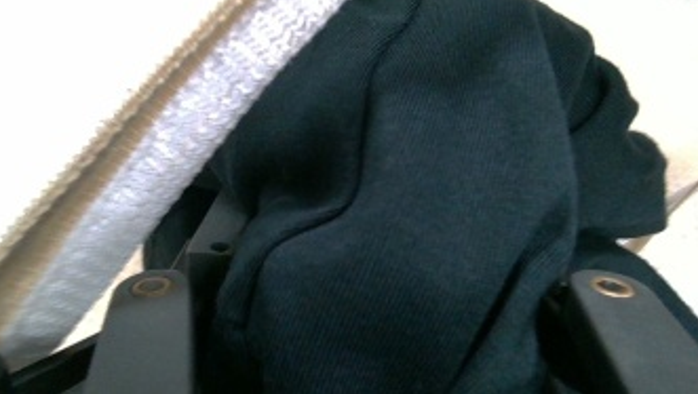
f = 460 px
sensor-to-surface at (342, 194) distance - 3 inches
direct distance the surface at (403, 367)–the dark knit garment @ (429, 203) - 1 inch
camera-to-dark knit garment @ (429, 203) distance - 3 inches
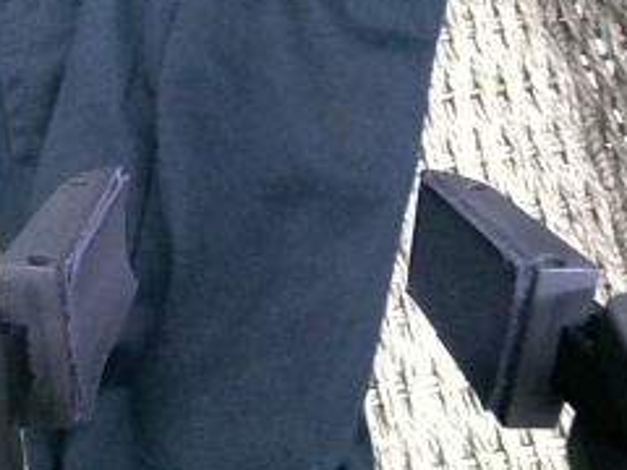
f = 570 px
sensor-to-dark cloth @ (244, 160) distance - 5 inches
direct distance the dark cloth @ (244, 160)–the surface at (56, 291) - 3 inches
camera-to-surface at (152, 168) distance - 5 inches
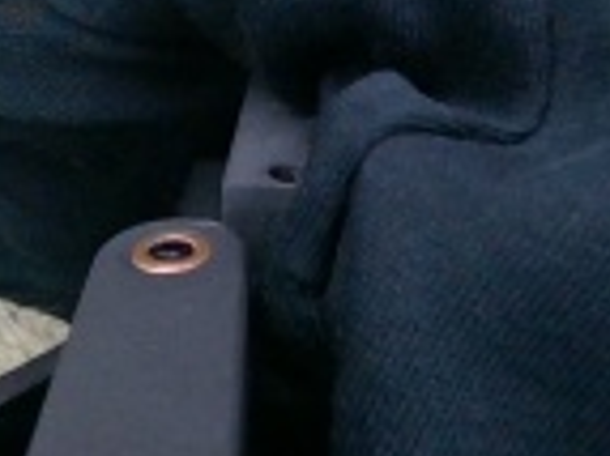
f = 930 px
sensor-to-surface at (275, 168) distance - 4 inches
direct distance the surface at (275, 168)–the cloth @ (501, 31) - 1 inch
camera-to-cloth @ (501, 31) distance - 3 inches
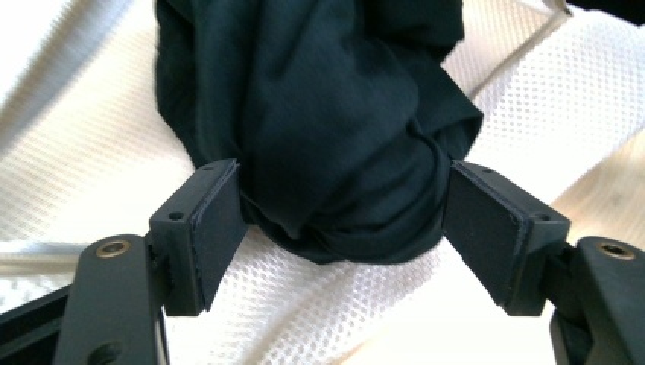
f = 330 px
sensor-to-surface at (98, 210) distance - 6 inches
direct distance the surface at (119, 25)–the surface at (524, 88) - 9 inches
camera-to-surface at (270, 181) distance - 4 inches
